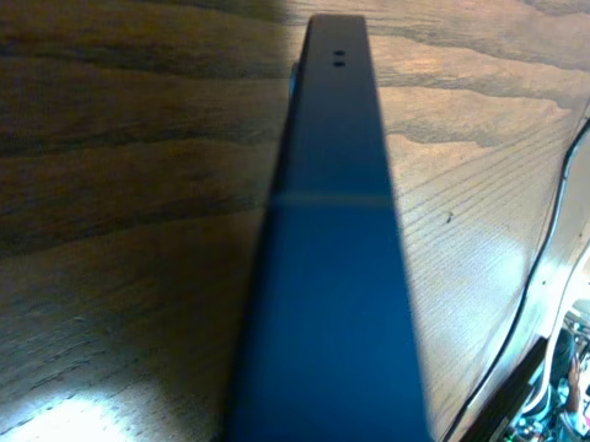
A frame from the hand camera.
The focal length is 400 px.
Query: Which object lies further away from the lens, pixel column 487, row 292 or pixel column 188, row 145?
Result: Pixel column 487, row 292
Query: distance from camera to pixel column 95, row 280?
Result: 7.1 cm
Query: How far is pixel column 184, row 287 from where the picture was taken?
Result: 8.4 cm
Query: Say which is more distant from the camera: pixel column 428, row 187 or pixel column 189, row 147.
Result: Pixel column 428, row 187
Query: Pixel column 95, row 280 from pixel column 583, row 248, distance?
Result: 55.2 cm
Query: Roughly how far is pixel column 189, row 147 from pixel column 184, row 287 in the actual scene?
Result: 2.9 cm
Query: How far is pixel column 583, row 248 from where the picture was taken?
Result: 46.1 cm
